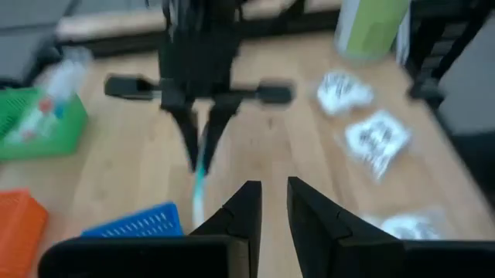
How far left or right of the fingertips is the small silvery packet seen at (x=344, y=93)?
Right by 13.9 cm
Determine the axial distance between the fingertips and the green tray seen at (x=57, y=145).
25.5 cm
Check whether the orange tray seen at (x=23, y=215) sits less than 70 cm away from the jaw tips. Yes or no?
Yes
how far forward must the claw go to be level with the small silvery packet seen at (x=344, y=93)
30.0 cm
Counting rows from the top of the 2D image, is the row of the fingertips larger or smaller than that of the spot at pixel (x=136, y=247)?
Smaller
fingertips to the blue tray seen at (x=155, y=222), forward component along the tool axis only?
14.8 cm
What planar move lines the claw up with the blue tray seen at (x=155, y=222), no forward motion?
Left by 12.2 cm; down by 13.6 cm
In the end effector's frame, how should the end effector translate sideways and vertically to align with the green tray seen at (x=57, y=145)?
Left by 30.3 cm; down by 7.9 cm
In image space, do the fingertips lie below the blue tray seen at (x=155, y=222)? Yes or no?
No
